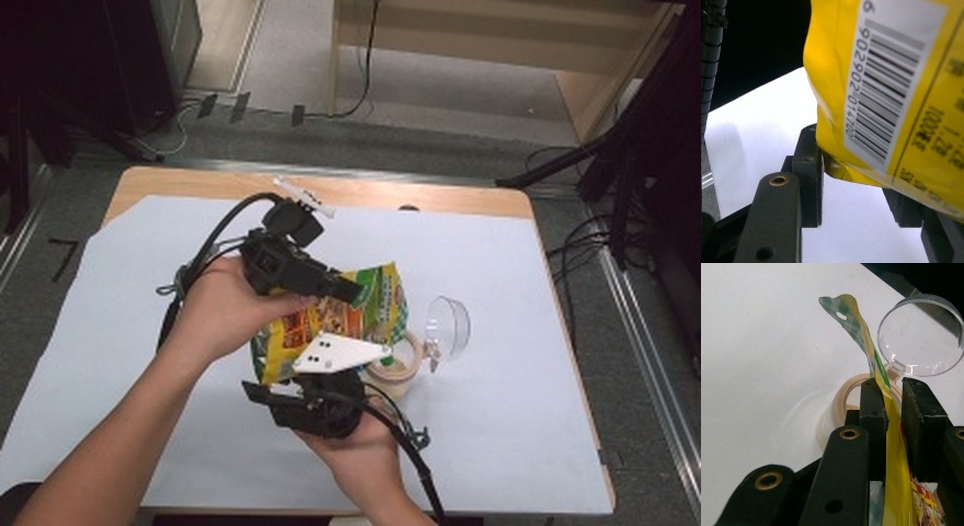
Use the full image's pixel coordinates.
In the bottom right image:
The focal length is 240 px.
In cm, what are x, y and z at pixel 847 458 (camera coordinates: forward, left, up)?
(6.4, -0.4, -1.7)

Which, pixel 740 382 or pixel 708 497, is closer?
pixel 708 497

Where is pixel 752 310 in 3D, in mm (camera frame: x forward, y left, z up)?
(345, 109, 115)

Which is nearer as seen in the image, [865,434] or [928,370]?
[865,434]

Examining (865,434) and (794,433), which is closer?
(865,434)

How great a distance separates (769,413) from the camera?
11.62 inches

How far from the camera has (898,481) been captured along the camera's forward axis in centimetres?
8.5

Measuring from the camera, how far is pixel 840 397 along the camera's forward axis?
22.3cm

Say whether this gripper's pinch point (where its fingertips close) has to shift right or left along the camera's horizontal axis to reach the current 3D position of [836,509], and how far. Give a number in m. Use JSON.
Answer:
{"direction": "left", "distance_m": 0.026}

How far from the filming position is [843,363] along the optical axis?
34.8 centimetres

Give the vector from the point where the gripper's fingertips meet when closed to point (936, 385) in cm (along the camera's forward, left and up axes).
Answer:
(26.5, -14.5, 2.2)

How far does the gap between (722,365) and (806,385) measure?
10.1 cm

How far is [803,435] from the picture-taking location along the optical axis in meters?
0.295

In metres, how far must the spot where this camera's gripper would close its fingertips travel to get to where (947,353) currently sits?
0.126

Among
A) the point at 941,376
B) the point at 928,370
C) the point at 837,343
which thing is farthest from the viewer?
the point at 941,376

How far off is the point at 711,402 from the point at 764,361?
0.078 meters

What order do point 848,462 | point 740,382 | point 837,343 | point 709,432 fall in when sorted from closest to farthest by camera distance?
point 848,462, point 709,432, point 740,382, point 837,343

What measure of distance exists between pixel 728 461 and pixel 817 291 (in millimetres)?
278

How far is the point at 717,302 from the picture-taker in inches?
13.22

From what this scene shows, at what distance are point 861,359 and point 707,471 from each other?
0.774 ft

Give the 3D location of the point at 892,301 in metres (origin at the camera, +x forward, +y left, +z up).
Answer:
(0.426, -0.111, 0.171)

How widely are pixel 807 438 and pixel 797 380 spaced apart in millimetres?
78

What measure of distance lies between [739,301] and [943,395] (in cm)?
33.6

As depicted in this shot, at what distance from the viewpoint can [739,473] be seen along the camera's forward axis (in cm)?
26.3

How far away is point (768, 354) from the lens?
1.066ft

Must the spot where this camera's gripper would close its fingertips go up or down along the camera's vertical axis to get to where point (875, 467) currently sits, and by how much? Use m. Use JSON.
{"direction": "down", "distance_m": 0.019}

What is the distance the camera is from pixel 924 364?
220 millimetres
